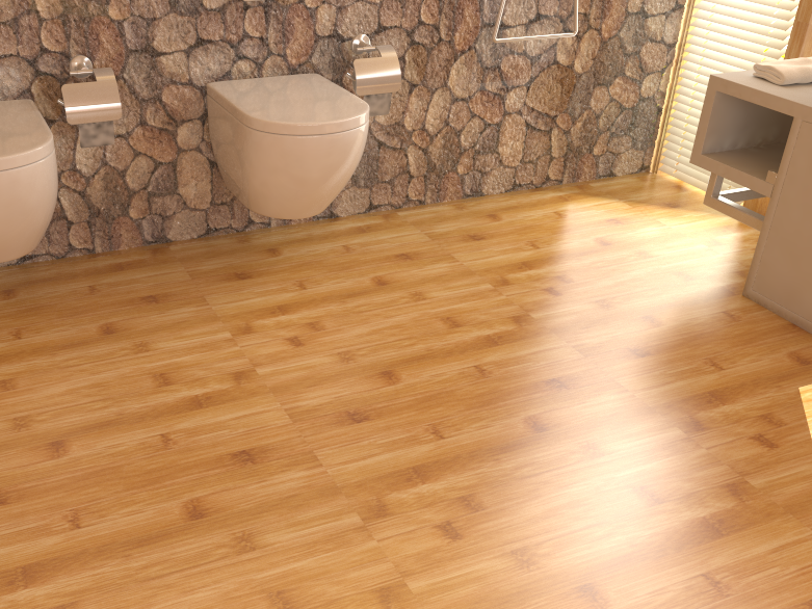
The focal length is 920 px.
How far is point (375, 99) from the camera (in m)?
2.859
